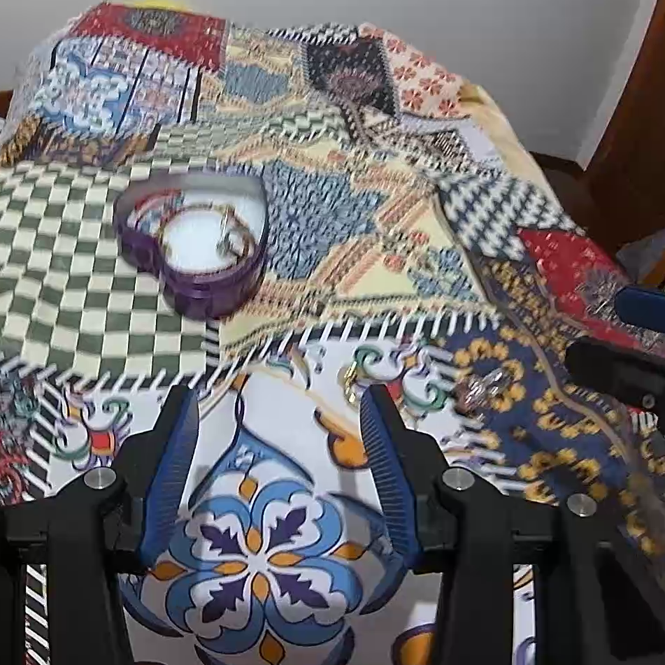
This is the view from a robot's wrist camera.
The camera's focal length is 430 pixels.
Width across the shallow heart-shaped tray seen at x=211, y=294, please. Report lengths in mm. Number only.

91

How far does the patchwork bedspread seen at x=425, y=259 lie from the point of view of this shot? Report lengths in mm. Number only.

259

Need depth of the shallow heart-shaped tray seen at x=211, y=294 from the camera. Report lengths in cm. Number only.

23.9

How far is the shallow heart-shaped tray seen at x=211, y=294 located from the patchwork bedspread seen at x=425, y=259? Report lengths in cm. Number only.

13.2

